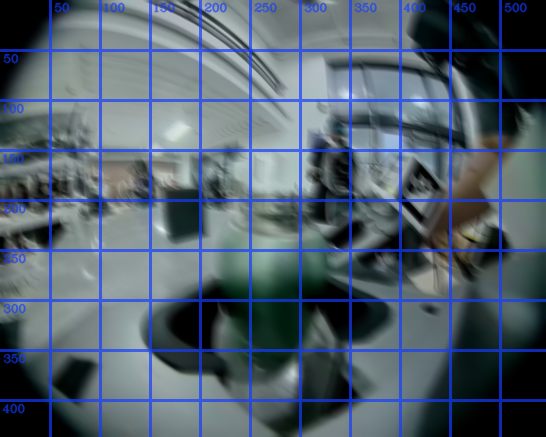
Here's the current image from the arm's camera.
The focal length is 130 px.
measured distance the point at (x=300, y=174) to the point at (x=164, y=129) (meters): 3.9
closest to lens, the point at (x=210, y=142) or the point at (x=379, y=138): point at (x=379, y=138)
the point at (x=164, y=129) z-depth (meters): 2.5
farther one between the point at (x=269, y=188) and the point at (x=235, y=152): point at (x=235, y=152)
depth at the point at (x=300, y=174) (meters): 2.8
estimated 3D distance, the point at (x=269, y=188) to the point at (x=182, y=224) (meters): 2.5
